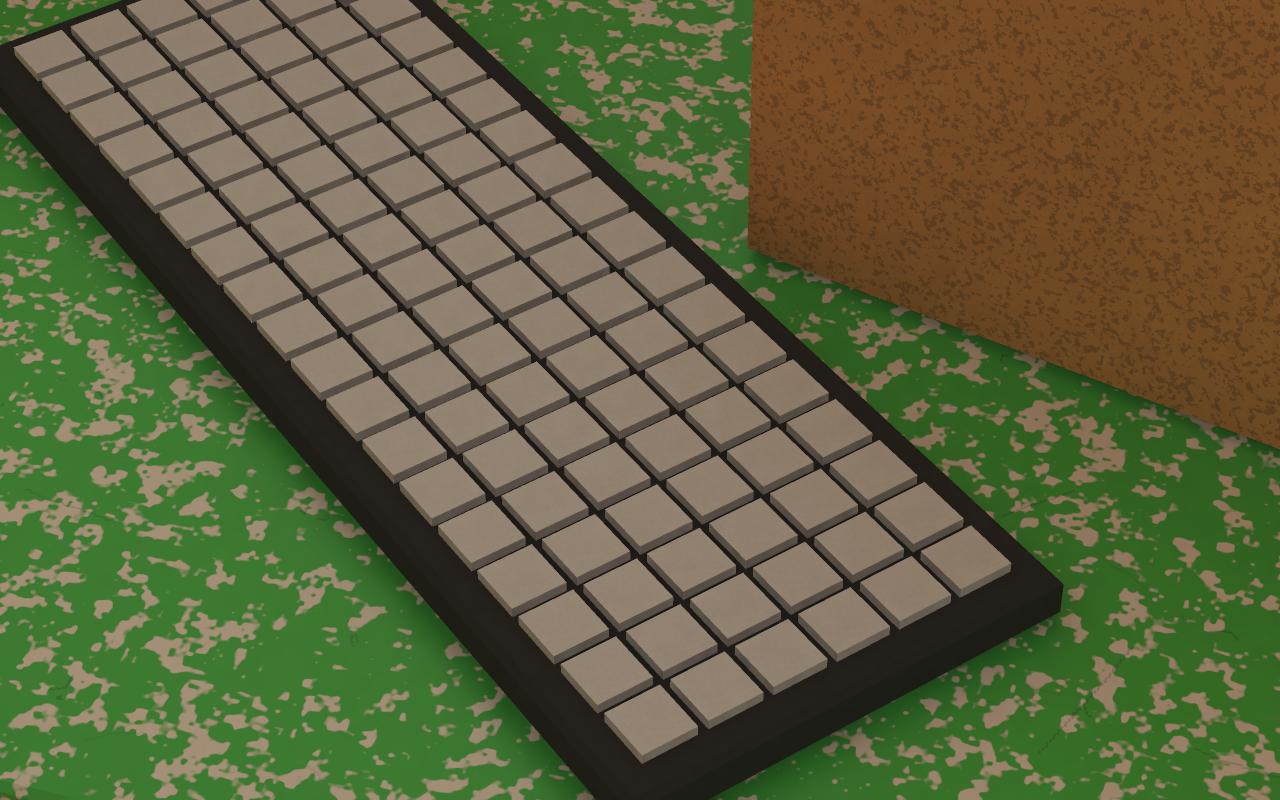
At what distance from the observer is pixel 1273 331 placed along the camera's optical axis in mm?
781

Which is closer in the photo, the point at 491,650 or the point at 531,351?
the point at 491,650

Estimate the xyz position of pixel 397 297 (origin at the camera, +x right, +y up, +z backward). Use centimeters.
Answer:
(-6.7, 2.8, -83.4)

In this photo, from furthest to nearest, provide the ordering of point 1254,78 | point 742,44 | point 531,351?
point 742,44 → point 531,351 → point 1254,78

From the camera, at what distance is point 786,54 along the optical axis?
814 mm

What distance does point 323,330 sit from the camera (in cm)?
82.0

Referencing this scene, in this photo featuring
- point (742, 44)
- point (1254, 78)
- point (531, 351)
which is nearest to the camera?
point (1254, 78)

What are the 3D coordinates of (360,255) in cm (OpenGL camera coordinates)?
(-7.8, 4.0, -84.5)

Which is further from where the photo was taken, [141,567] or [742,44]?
[742,44]

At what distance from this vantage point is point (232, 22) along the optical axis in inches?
36.40

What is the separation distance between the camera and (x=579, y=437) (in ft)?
2.586

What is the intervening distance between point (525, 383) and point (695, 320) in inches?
2.04

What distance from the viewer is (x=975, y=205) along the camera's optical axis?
81.0cm

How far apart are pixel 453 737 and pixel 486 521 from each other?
6.0cm

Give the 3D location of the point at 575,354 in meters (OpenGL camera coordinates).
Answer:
(-0.017, 0.012, -0.812)

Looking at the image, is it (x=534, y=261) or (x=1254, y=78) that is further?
(x=534, y=261)

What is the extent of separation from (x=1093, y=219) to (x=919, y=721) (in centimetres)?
14.5

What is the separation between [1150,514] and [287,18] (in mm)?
314

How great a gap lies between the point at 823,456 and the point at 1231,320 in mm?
112

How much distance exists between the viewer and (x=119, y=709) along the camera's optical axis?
0.743 meters

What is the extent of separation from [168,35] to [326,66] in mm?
50

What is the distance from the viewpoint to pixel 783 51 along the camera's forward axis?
2.669 feet

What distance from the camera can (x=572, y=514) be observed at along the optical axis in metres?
0.768
